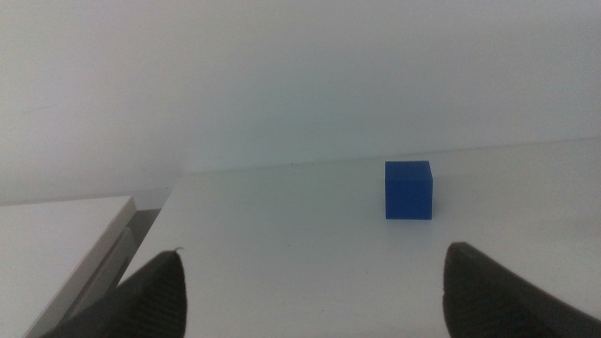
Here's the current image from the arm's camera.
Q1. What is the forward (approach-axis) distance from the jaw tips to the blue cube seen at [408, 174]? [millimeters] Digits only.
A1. 343

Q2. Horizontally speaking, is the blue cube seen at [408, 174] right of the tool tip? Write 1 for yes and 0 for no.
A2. 1

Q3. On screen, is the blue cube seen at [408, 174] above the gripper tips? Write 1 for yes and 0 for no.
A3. 1

